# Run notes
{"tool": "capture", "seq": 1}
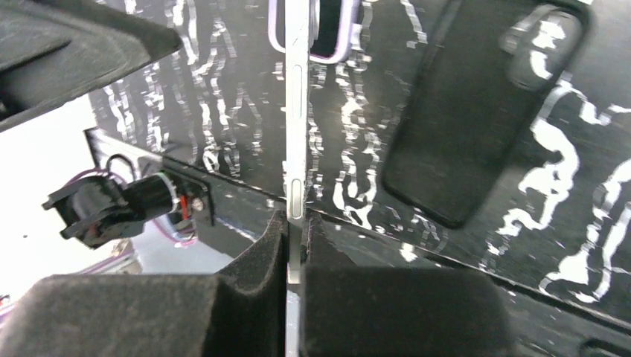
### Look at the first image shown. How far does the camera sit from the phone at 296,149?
11 cm.

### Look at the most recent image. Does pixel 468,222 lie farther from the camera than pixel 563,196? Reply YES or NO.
YES.

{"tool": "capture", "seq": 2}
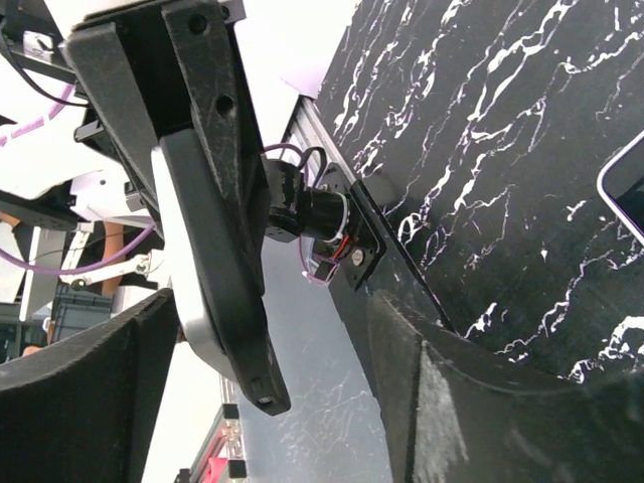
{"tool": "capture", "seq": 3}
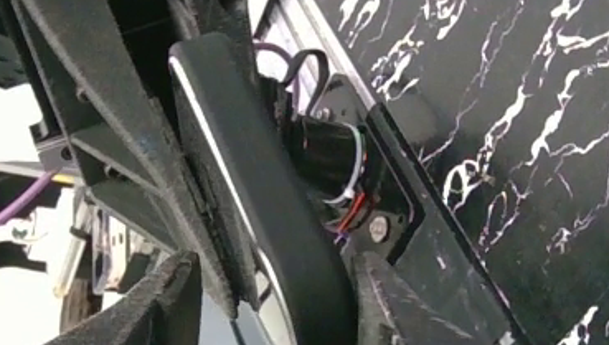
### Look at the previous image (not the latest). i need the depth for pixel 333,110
66 cm.

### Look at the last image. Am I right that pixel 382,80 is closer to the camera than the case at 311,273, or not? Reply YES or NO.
NO.

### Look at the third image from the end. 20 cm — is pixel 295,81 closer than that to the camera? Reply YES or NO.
YES.

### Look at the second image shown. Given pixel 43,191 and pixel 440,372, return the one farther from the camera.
Pixel 43,191.

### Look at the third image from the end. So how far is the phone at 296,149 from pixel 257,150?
24 cm.

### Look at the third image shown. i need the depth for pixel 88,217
136 cm.

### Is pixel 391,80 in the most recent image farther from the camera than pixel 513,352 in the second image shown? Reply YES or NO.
YES.

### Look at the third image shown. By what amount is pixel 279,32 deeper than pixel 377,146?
24 cm.

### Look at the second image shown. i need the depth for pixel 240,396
80 cm.

